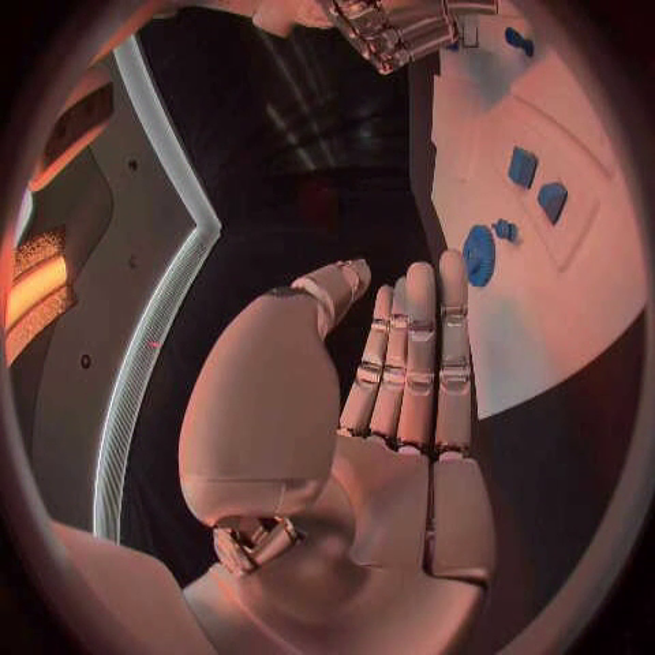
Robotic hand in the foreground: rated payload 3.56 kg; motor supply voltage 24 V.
### Estimate how far the spot at pixel <298, 156> lies from the gear located at <479, 254> in the physical scene. I need it in metres.
1.160 m

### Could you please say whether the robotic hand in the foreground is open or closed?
Open, with fingers extended.

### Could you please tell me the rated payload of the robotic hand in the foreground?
The rated payload of the robotic hand in the foreground is 3.56 kg.

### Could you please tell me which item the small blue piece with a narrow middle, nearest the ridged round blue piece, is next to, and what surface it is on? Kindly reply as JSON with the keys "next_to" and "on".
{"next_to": "ridged round blue piece", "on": "pale table surface"}

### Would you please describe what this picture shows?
A round, fisheye-style view shows a robotic hand in the foreground, part of another robotic hand at the top, and several blue pieces on a pale surface to the right.

